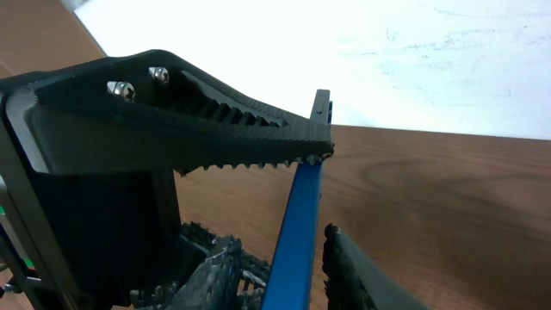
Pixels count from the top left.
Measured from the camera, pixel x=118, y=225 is 10.5 centimetres away.
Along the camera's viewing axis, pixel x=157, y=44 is 64.8 centimetres out.
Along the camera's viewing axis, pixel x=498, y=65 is 33.1 centimetres out.
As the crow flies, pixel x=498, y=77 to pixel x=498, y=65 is 1.6 centimetres.
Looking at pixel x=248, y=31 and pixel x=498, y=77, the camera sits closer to pixel x=498, y=77.
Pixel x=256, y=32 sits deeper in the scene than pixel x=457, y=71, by 11.8 centimetres.
